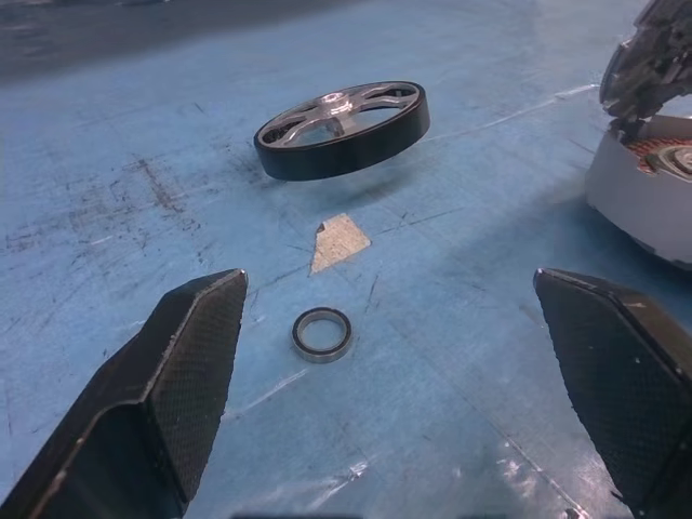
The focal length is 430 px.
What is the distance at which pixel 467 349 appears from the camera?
134mm

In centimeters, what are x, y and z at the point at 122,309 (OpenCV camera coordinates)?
(-8.0, 1.7, 15.1)

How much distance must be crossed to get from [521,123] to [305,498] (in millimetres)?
226

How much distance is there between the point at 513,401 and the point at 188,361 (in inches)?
3.62

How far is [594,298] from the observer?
77 millimetres

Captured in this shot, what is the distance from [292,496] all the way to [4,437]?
0.09 m

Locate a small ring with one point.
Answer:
(321, 334)

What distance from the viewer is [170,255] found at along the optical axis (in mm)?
172

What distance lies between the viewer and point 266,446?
114mm

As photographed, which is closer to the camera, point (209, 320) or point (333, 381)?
point (209, 320)

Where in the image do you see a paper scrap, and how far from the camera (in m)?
(338, 239), 0.176 m

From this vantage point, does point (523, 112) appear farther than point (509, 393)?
Yes

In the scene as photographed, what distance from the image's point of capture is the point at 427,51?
334 millimetres

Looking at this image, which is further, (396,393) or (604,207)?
(604,207)

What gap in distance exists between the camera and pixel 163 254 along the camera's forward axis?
173 mm

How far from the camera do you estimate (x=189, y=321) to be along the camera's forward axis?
0.240ft

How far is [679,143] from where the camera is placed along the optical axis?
163 mm

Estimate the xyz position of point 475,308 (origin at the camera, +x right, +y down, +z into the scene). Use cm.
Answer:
(4.4, 1.6, 14.6)

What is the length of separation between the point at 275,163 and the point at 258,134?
31 millimetres
